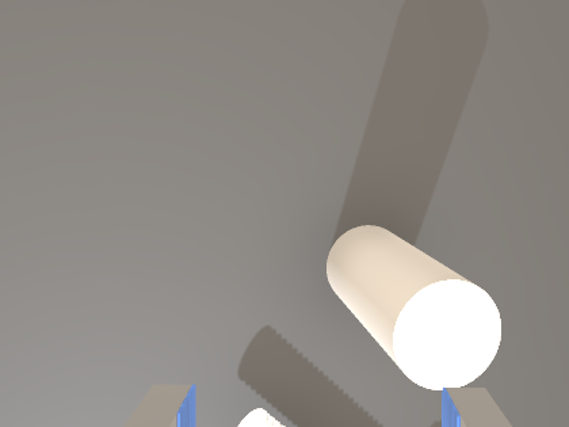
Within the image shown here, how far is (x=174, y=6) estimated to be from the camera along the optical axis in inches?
10.54

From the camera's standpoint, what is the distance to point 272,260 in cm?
29.3

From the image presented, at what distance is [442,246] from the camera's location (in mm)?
306

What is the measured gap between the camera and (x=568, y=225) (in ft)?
1.03

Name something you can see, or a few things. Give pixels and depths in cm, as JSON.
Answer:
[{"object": "cylinder", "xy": [415, 308], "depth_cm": 21.2}]

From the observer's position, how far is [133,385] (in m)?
0.29

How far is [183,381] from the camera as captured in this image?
0.970ft

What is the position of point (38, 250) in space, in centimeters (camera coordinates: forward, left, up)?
(27.5, 9.8, -1.5)

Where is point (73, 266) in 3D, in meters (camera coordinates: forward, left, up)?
(0.279, 0.085, -0.021)

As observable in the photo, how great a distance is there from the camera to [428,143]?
29.6cm

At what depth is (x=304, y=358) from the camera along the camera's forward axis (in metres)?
0.30
